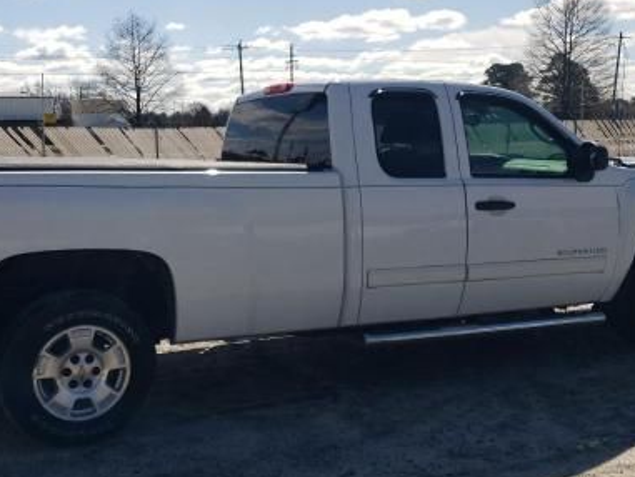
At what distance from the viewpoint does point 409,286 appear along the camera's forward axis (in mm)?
5518

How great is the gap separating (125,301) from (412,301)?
1774mm

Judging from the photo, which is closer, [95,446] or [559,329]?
[95,446]

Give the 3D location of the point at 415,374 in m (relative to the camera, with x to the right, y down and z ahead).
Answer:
(0.69, 0.95, 6.29)

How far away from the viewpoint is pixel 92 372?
4714 mm

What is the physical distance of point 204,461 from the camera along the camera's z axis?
4608 mm

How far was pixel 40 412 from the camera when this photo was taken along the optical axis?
4559mm

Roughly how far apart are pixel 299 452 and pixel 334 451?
189 millimetres

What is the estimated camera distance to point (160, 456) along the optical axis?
4654 millimetres

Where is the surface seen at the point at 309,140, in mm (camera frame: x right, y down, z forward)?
(-55, -611, 5582)

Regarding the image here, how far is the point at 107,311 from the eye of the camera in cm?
465

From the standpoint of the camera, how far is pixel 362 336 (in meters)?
5.51

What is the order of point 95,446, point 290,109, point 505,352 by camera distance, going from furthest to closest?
point 505,352, point 290,109, point 95,446

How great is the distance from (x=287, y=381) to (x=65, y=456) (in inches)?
72.7

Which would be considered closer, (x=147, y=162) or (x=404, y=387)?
(x=147, y=162)

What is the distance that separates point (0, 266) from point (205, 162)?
141cm

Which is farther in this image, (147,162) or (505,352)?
(505,352)

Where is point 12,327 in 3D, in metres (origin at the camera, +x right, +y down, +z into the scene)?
(-1.58, 0.46, 4.50)

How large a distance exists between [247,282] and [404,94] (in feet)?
5.59

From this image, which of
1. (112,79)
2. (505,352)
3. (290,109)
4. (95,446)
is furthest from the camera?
(112,79)

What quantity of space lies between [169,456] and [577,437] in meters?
2.26

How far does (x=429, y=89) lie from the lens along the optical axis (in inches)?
230

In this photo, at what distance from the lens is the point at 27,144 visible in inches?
1054
